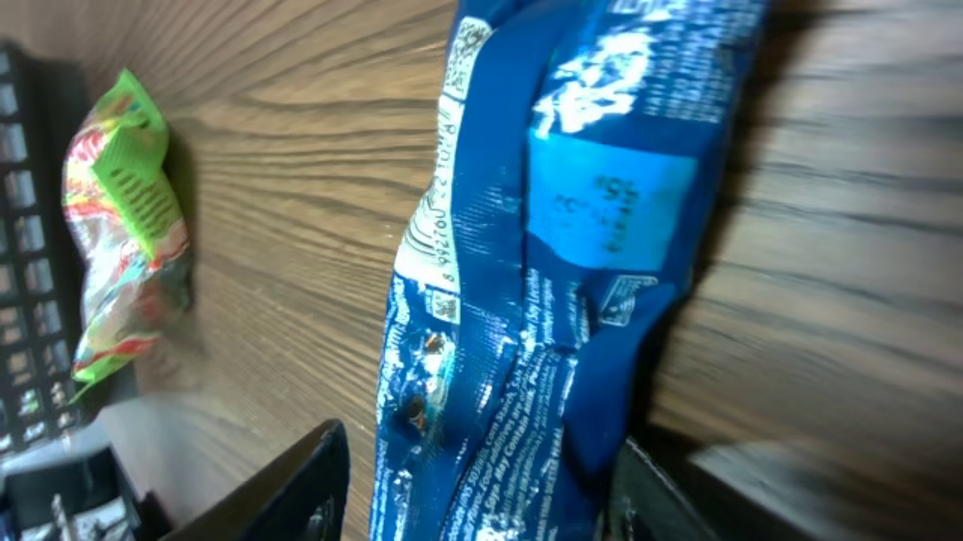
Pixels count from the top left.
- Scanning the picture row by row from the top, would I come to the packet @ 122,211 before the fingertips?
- Yes.
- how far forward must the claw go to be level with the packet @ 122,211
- Roughly 14.8 cm.
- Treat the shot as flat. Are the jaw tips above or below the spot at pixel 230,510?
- Above.
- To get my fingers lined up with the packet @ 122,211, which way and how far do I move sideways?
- 17.0 cm left.
